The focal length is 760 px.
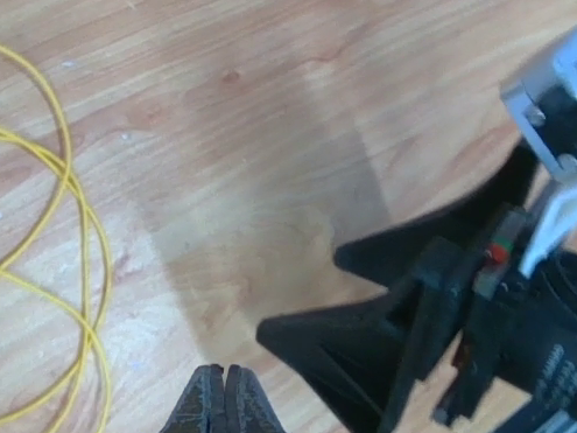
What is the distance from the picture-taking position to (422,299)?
26.6cm

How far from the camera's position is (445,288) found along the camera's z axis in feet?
0.849

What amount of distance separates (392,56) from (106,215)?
18.7 cm

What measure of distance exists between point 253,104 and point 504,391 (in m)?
0.244

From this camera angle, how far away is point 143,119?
35.6cm

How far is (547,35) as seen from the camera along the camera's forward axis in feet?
1.628

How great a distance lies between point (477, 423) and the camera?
46.6 cm

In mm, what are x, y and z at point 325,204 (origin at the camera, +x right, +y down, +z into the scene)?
(19, -5, 408)

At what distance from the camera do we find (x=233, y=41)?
0.381 meters

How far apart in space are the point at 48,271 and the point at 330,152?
162 mm

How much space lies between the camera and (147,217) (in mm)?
355

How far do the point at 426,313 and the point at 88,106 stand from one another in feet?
0.585

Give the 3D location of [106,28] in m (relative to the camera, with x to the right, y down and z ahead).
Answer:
(-0.083, -0.085, 0.347)

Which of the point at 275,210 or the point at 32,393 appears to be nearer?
the point at 32,393

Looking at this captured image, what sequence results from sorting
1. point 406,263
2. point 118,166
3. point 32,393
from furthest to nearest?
point 406,263
point 118,166
point 32,393

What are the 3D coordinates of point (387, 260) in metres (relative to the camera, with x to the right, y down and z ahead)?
(0.050, 0.023, 0.391)

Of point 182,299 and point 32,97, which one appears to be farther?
point 182,299

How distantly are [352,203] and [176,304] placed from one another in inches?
4.53

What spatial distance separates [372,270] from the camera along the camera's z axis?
1.305 feet

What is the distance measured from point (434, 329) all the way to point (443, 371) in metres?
0.187

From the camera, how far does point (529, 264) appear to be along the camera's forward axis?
285mm

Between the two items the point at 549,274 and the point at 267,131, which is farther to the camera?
the point at 267,131

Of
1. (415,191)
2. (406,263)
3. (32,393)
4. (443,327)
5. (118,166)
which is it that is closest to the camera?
(443,327)
